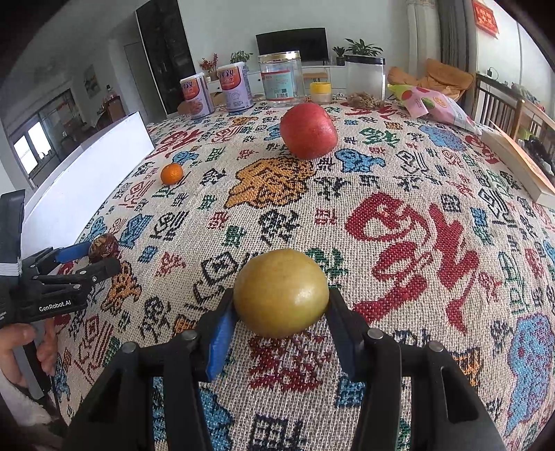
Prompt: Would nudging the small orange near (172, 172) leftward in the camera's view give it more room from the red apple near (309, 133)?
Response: Yes.

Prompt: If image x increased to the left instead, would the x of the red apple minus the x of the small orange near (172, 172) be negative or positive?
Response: Negative.

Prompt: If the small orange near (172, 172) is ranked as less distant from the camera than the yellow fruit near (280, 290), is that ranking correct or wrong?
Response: Wrong.

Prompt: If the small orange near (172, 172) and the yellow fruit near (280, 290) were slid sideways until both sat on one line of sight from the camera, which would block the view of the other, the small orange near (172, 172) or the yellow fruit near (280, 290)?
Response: The yellow fruit.

